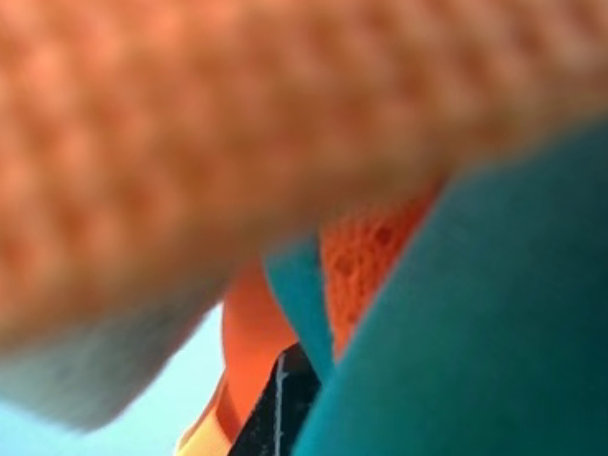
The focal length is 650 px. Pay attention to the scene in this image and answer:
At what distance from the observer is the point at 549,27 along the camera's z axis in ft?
0.18

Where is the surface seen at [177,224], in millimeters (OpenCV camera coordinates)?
(-11, 0, 57)

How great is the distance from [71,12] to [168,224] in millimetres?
19

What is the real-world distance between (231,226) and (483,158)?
0.02 metres

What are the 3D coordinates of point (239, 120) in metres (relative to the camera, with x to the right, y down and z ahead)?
(-0.006, -0.009, 0.058)

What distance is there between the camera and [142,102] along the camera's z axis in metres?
0.06

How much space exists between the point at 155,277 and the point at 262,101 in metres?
0.02

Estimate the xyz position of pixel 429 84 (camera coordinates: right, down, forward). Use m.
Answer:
(0.011, -0.012, 0.056)

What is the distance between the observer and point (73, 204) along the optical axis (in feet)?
0.17

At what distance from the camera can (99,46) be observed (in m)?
0.06

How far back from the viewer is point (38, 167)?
5.3 centimetres

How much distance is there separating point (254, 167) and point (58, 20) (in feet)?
0.07

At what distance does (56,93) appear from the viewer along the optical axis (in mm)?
54

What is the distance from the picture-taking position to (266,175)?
2.26 inches

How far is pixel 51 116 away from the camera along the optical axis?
0.05 meters

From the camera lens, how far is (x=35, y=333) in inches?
2.12

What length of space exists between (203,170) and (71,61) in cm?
1.4
